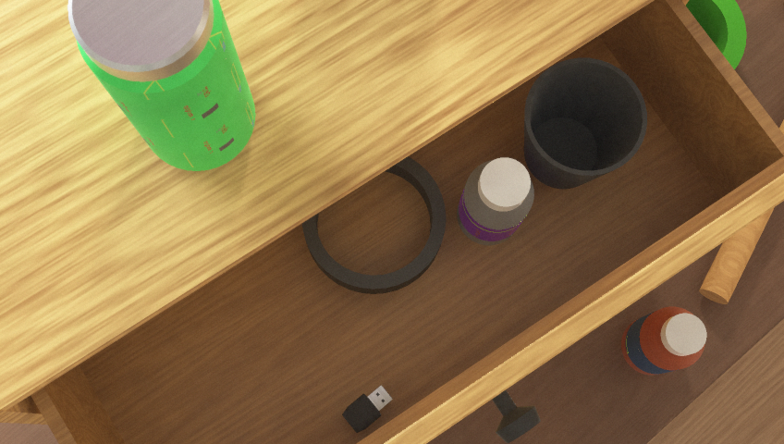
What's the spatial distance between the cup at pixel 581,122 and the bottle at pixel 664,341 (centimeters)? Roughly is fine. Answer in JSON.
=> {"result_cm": 18}
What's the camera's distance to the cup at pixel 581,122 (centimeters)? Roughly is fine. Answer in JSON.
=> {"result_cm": 70}
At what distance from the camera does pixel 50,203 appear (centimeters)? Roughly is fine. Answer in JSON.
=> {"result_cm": 53}
